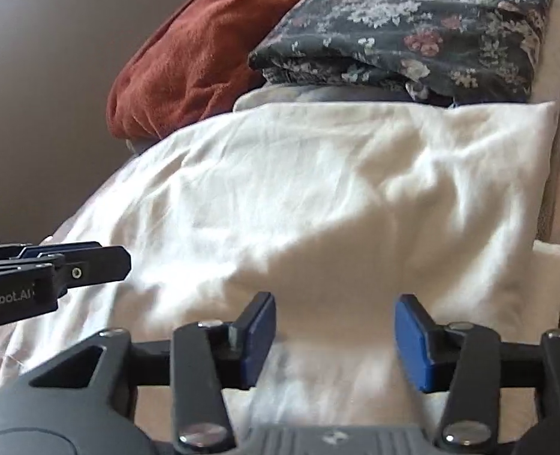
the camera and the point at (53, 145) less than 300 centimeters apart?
yep
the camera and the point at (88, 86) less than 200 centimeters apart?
yep
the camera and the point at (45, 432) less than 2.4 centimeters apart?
nope
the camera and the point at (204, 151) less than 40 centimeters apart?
yep
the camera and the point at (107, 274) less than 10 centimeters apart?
nope
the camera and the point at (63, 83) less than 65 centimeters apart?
nope
